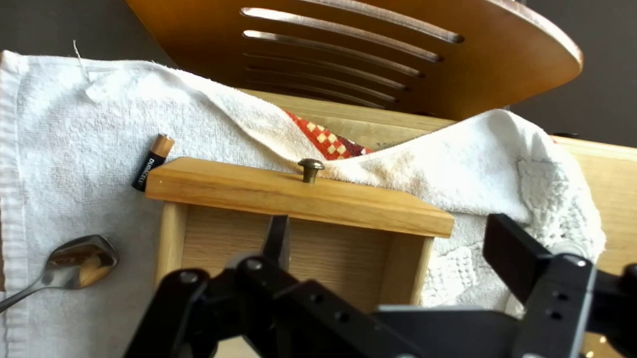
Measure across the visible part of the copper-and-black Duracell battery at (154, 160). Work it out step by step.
Actual size ≈ 5.0 cm
Opposite edges: (138, 190), (167, 136)
Size in pixels = √((167 - 138)² + (190 - 136)²) = 61 px
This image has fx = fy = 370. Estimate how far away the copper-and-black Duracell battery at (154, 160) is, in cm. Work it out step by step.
Distance = focal length · actual size / size in pixels = 370 · 5.0 / 61 = 30.3 cm
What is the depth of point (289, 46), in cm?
43.3
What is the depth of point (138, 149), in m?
0.30
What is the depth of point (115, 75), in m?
0.29
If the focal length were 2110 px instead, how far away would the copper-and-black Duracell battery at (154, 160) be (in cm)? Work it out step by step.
Distance = focal length · actual size / size in pixels = 2110 · 5.0 / 61 = 173.0 cm
